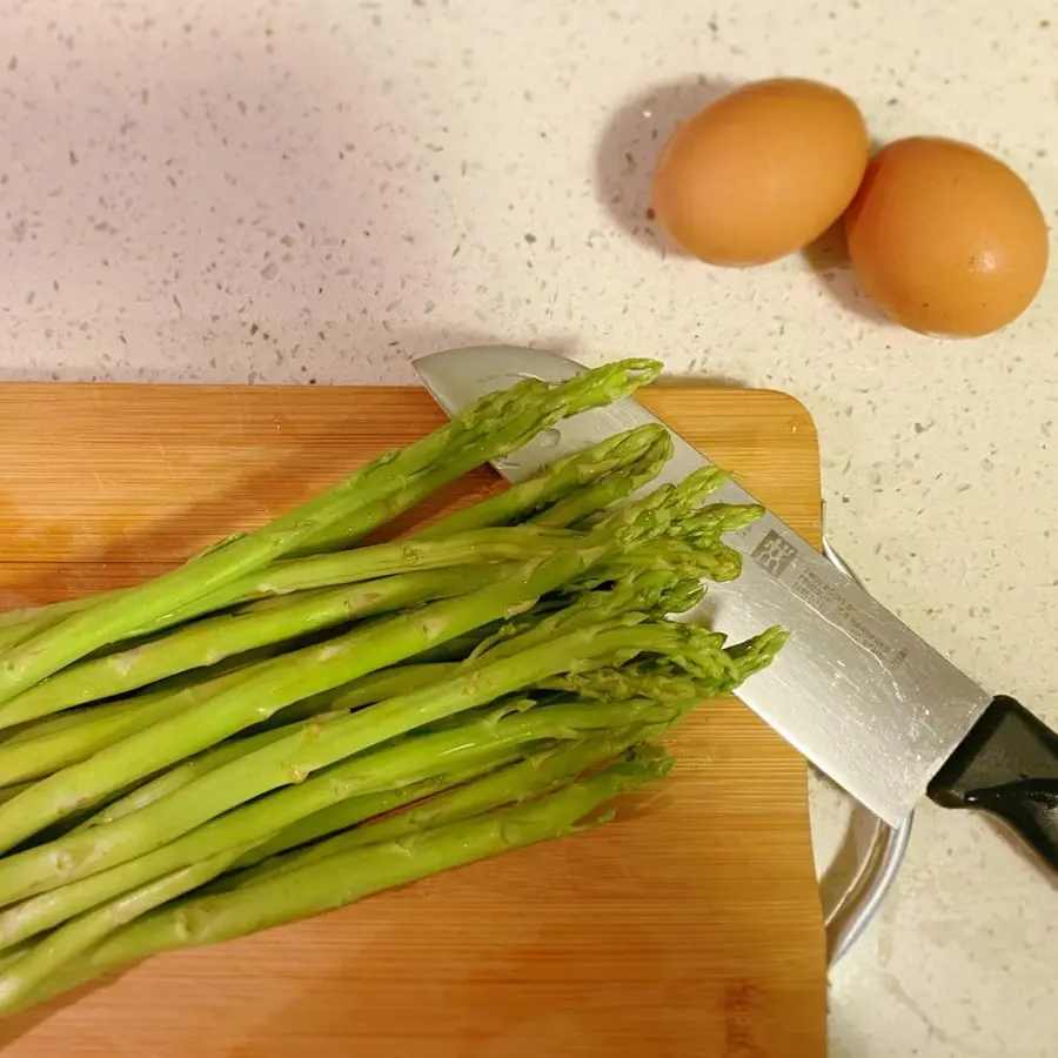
The brown egg at (761, 172) width? Use millimetres. Number only. 43
need width of the asparagus spear at (346, 877)
Use millimetres. Number only. 12
